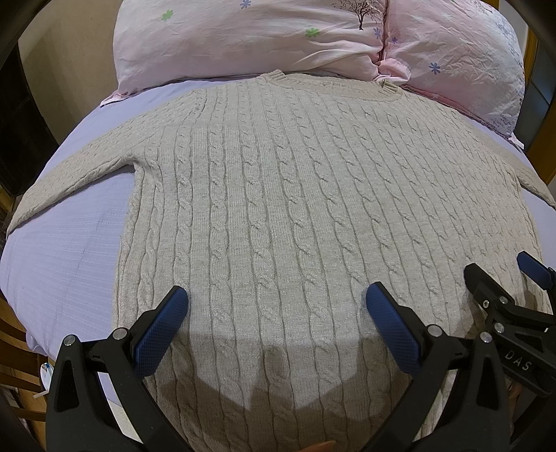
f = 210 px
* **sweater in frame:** yes
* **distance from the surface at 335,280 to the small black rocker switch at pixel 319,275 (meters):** no small black rocker switch in this image
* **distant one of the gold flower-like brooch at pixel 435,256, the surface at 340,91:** no gold flower-like brooch in this image
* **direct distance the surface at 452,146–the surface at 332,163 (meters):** 0.19
